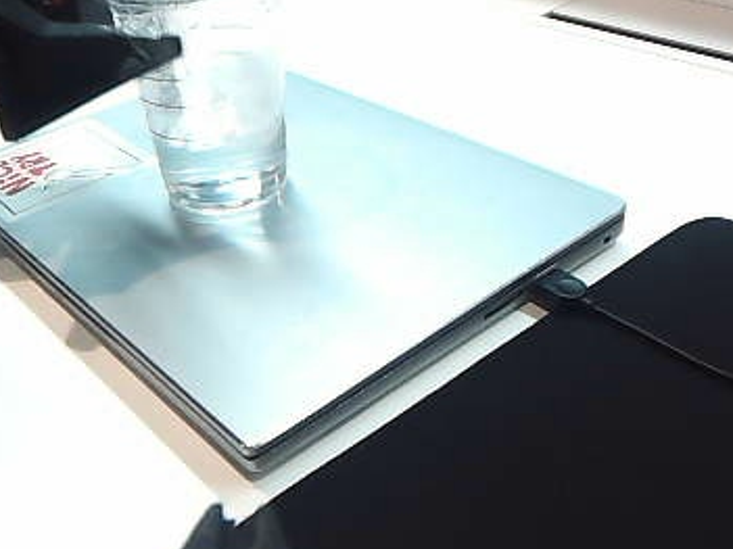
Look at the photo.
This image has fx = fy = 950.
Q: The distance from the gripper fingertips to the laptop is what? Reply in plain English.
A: The laptop lies roughly 29.6 centimeters from the fingertips.
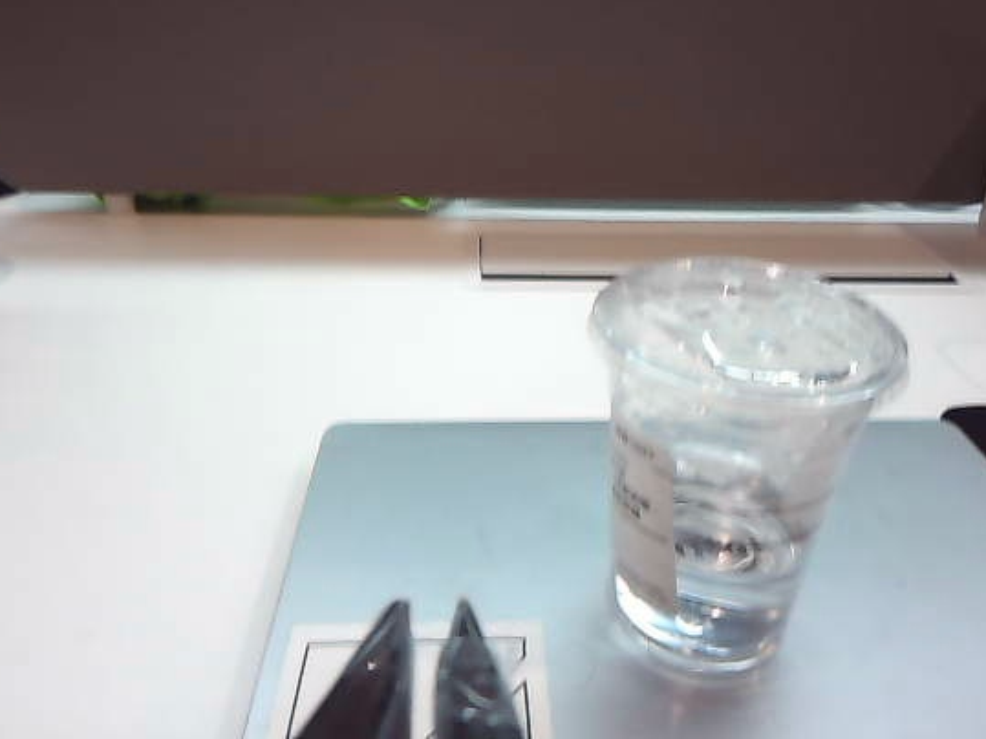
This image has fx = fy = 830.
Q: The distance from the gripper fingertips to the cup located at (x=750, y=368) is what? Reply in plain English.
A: The cup located at (x=750, y=368) lies roughly 16.7 centimeters from the fingertips.
